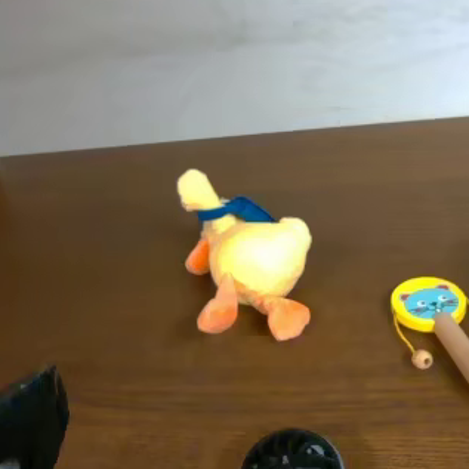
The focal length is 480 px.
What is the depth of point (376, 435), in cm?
26.4
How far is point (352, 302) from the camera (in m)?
0.354
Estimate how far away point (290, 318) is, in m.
0.329
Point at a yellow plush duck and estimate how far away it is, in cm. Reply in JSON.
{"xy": [252, 252], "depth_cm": 33.5}
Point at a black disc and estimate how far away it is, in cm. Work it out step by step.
Location: (295, 460)
Edge pixels: (244, 459), (341, 459)
Span in the image = 341 - 244 = 97 px
Real span: about 4.8 cm
Depth = focal length * real span / span in the image = 480 * 4.8 / 97 = 23.8 cm
